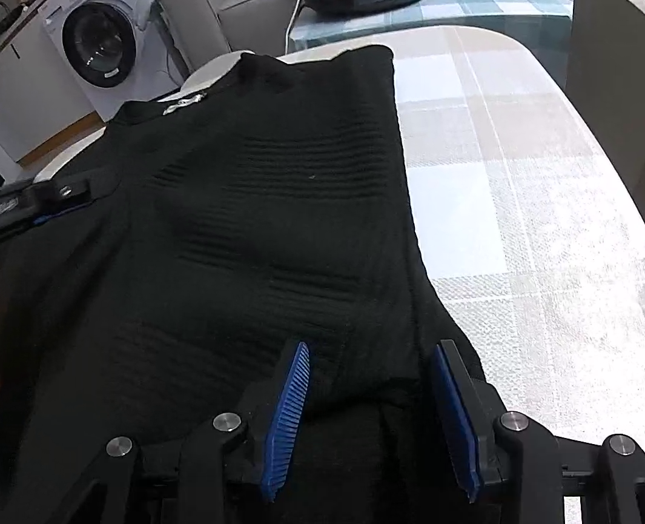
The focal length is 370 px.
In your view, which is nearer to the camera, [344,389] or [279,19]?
[344,389]

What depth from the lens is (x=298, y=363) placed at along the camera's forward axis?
0.112 m

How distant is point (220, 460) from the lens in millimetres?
68

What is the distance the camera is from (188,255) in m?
0.212

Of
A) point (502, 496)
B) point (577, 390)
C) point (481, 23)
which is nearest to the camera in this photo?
point (502, 496)

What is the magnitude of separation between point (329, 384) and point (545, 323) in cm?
9.7

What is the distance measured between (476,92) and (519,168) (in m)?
0.091

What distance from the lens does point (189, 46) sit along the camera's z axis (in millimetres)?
1389

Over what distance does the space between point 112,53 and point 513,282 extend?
226.0 centimetres

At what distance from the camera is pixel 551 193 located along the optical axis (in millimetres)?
178

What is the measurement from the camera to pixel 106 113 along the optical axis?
193.4cm

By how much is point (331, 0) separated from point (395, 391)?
79.7 centimetres

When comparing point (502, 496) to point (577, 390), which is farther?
point (577, 390)

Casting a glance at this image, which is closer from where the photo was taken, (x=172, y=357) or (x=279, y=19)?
(x=172, y=357)

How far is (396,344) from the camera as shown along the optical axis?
0.137 meters

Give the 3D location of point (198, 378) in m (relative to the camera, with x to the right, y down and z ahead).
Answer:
(-0.058, 0.054, 0.162)

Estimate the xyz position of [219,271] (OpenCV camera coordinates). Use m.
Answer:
(-0.055, 0.005, 0.195)

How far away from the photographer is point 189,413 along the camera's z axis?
155mm

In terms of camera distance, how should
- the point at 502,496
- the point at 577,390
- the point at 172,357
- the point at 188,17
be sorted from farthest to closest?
the point at 188,17, the point at 172,357, the point at 577,390, the point at 502,496

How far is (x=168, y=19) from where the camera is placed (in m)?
1.278

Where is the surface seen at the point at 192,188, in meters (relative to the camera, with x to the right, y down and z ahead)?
(-0.095, -0.052, 0.255)

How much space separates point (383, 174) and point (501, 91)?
0.141 m

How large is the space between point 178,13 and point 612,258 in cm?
169.7
